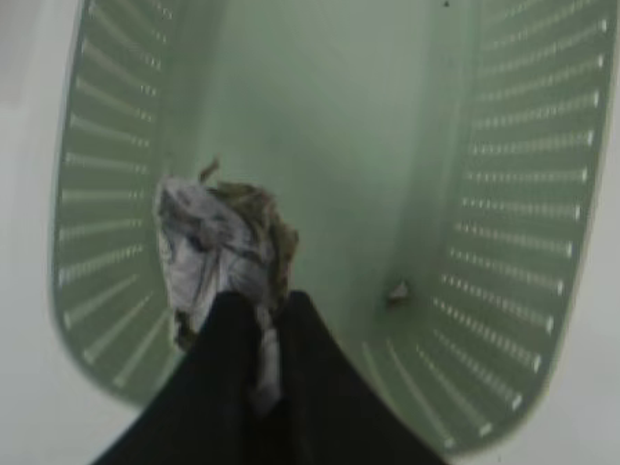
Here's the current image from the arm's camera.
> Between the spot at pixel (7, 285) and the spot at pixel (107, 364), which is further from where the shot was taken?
the spot at pixel (7, 285)
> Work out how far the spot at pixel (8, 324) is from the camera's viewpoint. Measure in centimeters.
~28.2 centimetres
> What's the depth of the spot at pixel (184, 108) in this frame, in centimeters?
~28.1 centimetres
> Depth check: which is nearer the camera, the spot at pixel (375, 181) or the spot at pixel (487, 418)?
the spot at pixel (487, 418)
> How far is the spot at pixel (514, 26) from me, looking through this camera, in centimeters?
~26.6 centimetres
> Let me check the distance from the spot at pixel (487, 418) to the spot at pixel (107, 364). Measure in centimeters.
~11.4 centimetres
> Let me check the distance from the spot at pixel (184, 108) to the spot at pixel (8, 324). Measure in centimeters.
~11.6 centimetres
